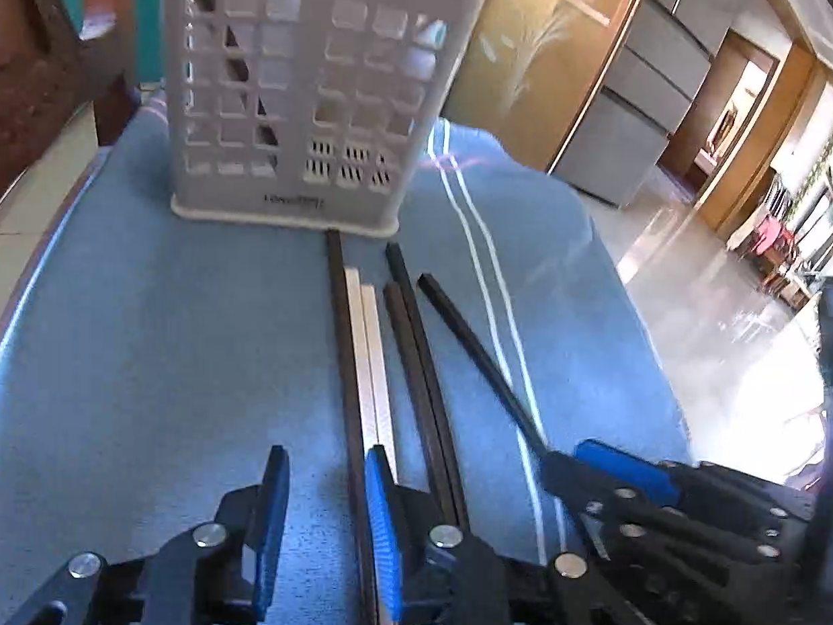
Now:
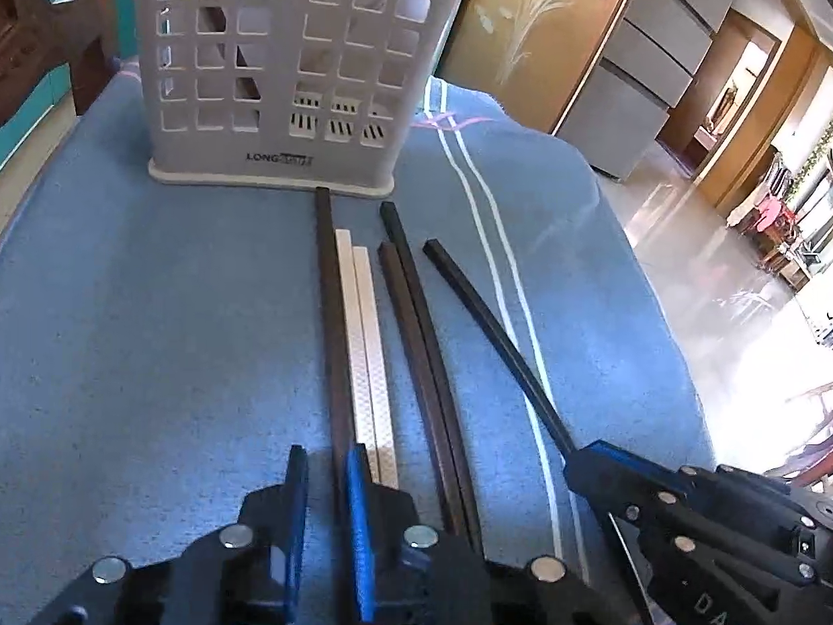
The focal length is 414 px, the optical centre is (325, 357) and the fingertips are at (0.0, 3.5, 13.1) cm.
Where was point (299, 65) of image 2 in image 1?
[315, 115]
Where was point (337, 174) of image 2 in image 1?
[347, 216]
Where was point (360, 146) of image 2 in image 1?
[368, 191]
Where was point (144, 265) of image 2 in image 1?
[168, 296]
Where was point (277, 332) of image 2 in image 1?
[291, 363]
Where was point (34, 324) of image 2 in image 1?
[68, 347]
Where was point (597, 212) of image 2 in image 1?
[590, 247]
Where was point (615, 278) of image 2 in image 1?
[608, 308]
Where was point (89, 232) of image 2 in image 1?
[114, 262]
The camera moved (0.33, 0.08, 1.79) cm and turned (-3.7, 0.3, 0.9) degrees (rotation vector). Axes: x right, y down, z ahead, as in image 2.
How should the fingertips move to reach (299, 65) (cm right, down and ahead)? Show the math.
Same point in image 1: (315, 115)
Lens distortion: too large to triangulate
Estimated depth ≈ 14.6 cm
Right of the camera ≈ -1.1 cm
Down from the camera ≈ -12.6 cm
Offset = (right, down, depth) - fingertips = (-1.1, -12.6, 14.6) - (0.0, 3.5, 13.1) = (-1.1, -16.1, 1.5) cm
Between the fingers? no
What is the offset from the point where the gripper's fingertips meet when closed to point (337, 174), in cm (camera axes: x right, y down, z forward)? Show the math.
Same point in image 1: (347, 216)
Lens distortion: too large to triangulate
Estimated depth ≈ 20.0 cm
Right of the camera ≈ 0.7 cm
Down from the camera ≈ -9.5 cm
Offset = (right, down, depth) - fingertips = (0.7, -9.5, 20.0) - (0.0, 3.5, 13.1) = (0.7, -13.0, 6.9) cm
Between the fingers? no
